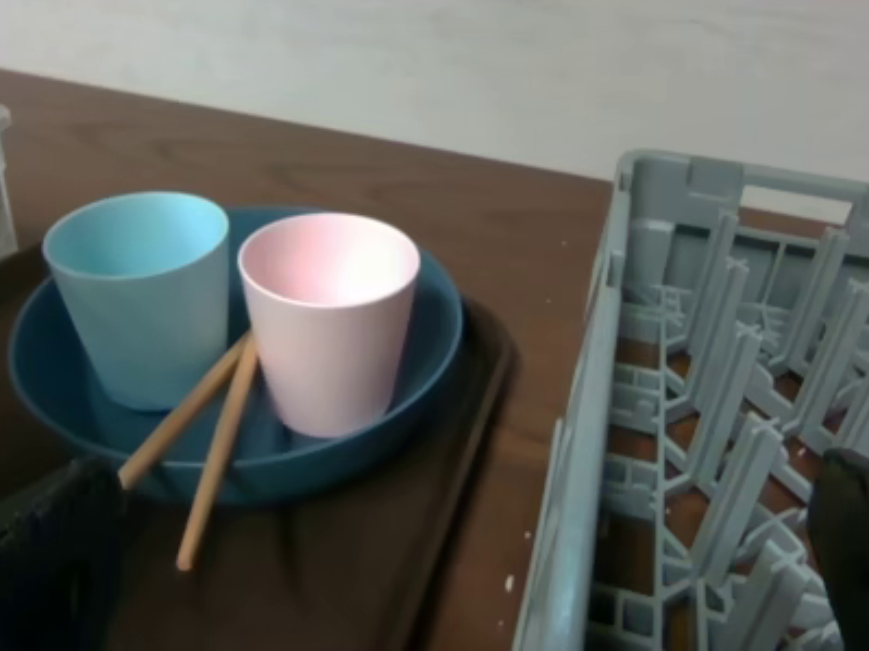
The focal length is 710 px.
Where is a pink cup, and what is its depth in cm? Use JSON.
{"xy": [329, 262], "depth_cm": 32.7}
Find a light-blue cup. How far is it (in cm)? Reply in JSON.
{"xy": [136, 249], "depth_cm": 33.2}
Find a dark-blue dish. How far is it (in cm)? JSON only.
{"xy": [286, 464], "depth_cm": 26.6}
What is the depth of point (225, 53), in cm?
66.0
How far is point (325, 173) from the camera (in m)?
0.578
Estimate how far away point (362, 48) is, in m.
0.615
